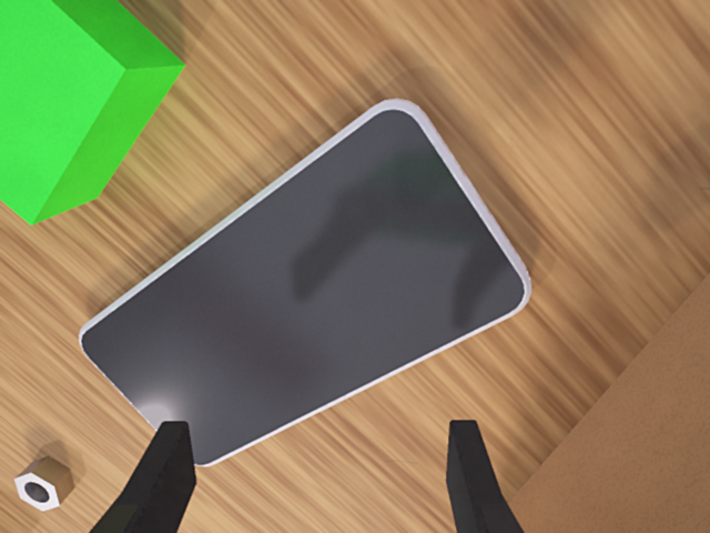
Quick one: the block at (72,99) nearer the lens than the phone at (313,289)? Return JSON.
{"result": true}

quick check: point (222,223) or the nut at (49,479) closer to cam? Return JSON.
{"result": "point (222,223)"}

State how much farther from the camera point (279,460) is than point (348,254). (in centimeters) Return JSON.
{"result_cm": 4.9}

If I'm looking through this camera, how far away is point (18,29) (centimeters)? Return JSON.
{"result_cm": 12.0}

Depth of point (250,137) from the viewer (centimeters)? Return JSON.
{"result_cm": 14.9}

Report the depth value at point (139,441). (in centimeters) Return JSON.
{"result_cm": 20.9}

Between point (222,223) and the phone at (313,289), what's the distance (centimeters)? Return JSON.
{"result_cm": 3.4}

